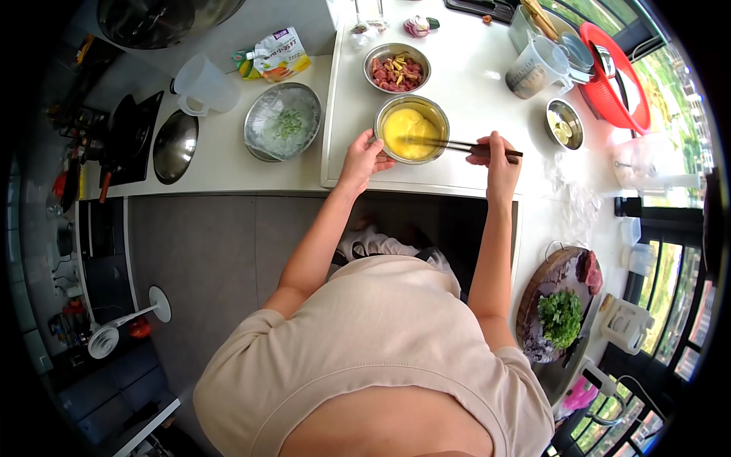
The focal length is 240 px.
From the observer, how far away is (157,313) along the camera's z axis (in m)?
1.418

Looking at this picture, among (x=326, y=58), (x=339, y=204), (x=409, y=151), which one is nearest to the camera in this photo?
(x=339, y=204)

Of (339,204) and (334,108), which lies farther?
(334,108)

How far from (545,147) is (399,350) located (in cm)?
59.7

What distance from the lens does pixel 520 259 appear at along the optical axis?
18.34 inches

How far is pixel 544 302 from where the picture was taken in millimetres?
428

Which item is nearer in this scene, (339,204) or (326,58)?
(339,204)

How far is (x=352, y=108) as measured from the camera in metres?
0.473

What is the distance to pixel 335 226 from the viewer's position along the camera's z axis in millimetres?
396

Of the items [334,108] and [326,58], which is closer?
[334,108]

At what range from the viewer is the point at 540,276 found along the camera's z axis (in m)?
0.443

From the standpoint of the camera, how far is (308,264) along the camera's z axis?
0.376m

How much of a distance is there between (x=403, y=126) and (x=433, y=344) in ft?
1.343

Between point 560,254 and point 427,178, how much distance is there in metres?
0.398

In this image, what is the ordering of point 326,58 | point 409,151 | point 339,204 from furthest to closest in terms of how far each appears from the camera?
point 326,58
point 409,151
point 339,204

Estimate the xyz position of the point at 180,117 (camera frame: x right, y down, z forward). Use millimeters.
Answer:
(-666, -395, 571)

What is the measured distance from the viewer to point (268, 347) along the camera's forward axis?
0.583 feet

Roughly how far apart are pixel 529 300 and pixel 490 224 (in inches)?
11.30

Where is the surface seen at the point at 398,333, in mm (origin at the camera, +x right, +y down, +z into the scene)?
(31, 100, 204)

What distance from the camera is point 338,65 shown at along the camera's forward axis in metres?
0.462

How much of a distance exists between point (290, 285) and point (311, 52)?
670 millimetres

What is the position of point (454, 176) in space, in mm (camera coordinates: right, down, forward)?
(189, -109, 471)

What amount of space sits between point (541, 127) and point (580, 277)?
41.2 centimetres
